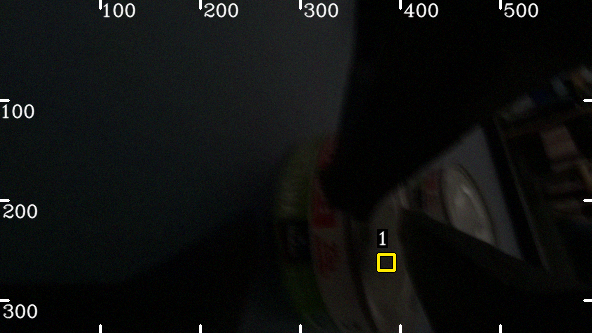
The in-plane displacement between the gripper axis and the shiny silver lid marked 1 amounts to 0.8 inches to the right and 0.5 inches down.
